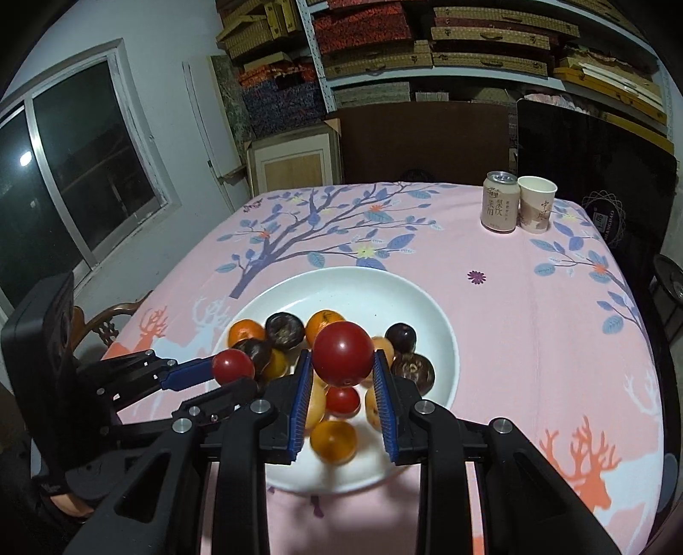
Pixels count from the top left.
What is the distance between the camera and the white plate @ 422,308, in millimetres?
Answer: 270 mm
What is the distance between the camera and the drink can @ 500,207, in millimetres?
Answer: 348 mm
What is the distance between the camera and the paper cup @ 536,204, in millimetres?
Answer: 318 mm
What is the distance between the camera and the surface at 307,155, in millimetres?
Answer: 1273 mm
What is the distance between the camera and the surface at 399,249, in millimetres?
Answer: 396 mm
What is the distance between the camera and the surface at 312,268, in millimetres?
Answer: 403 mm
